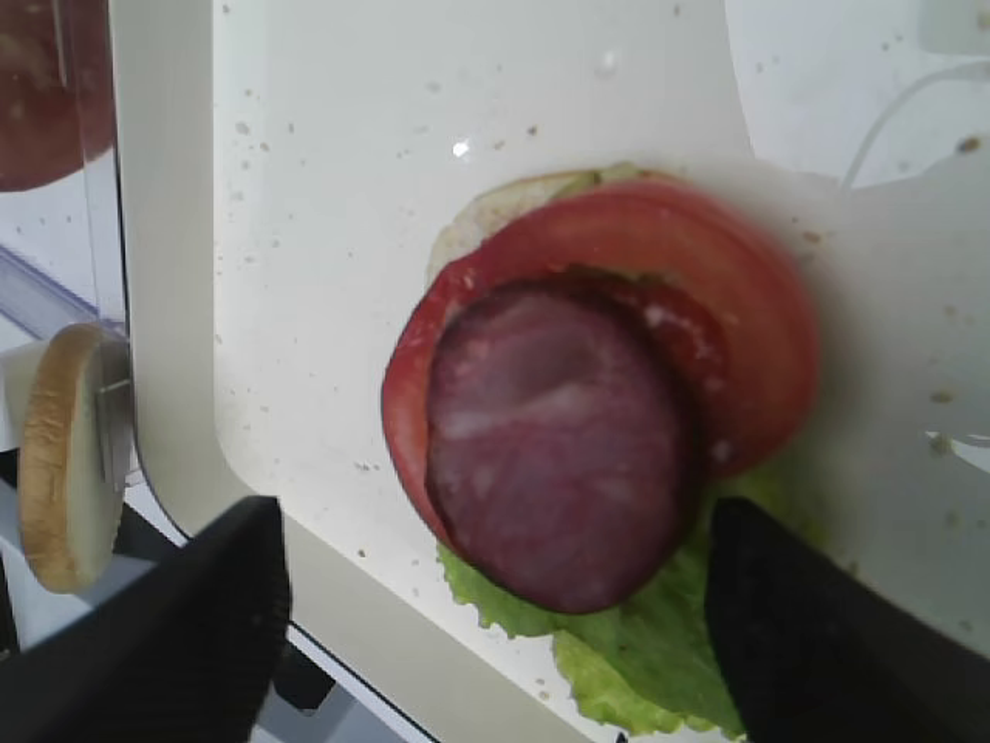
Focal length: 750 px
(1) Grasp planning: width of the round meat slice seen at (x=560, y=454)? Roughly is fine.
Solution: It measures about 51 mm.
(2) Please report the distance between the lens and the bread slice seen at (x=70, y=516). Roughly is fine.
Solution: 221 mm.
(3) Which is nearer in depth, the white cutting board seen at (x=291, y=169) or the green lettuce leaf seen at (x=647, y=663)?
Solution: The green lettuce leaf sits closer.
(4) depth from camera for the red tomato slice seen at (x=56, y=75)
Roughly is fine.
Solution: Its depth is about 203 mm.
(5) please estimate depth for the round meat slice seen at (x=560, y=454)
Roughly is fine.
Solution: I'd say 135 mm.
